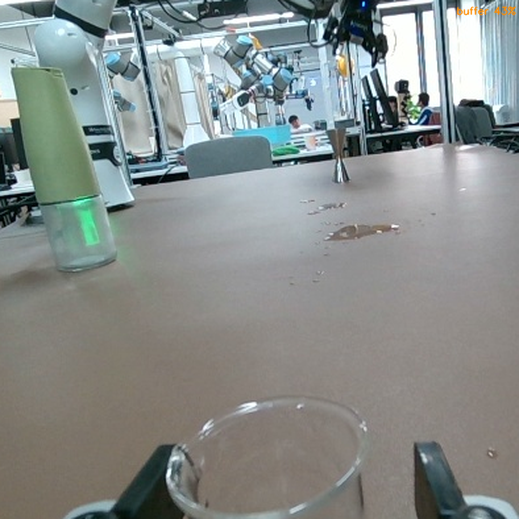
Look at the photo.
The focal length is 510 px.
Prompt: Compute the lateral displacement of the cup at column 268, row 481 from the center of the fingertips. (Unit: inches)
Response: That's 0.5 inches to the left.

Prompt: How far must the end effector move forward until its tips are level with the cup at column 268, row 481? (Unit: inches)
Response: Close to 0.6 inches.

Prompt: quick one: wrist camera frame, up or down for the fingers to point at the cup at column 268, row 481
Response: Go down.

